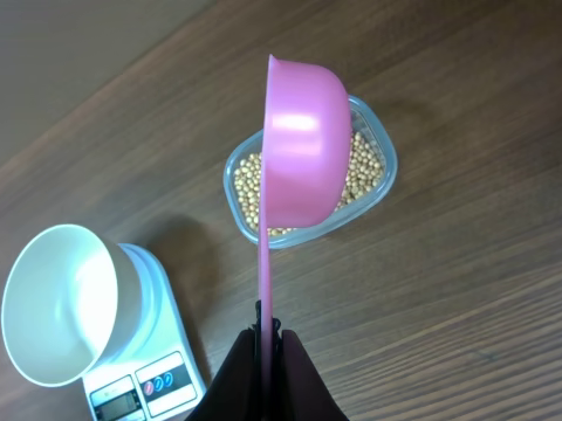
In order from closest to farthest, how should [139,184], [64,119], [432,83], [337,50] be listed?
[432,83]
[337,50]
[139,184]
[64,119]

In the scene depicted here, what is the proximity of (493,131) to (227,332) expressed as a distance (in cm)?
34.6

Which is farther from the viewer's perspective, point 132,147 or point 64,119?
point 64,119

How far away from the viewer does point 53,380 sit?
37.8 centimetres

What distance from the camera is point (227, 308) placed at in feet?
1.418

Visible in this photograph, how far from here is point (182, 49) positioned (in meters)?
0.545

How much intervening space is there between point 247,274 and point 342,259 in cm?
11.0

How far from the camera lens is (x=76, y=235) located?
418mm

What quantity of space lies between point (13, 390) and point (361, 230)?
535 millimetres

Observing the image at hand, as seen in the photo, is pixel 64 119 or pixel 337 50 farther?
pixel 64 119

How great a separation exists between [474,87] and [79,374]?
48.6 cm

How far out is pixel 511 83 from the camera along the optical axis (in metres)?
0.376

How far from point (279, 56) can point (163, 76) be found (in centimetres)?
18.2

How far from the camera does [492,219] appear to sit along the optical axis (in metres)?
0.356

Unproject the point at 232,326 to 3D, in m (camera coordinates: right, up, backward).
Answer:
(-0.055, -0.131, -0.425)

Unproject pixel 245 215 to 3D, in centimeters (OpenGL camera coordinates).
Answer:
(-3.5, -0.5, -37.2)

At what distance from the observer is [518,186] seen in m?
0.354

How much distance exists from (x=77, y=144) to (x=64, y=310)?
26.5 cm

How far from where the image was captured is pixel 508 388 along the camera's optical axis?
12.78 inches

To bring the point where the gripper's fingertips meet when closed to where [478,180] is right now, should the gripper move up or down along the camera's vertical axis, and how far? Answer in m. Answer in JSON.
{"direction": "up", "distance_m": 0.063}

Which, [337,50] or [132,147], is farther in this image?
[132,147]

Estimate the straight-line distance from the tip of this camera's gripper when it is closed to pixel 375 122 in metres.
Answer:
0.286

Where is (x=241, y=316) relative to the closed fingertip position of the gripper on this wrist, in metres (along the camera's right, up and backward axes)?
(-0.041, -0.084, -0.329)

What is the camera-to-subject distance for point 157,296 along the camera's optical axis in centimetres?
43.2

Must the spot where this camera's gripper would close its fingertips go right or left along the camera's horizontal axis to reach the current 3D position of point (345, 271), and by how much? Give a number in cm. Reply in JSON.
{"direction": "right", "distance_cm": 7.0}

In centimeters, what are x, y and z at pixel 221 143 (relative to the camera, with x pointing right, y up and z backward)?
(-7.6, 8.6, -48.5)

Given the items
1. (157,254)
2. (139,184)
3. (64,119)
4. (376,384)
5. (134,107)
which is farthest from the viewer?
(64,119)
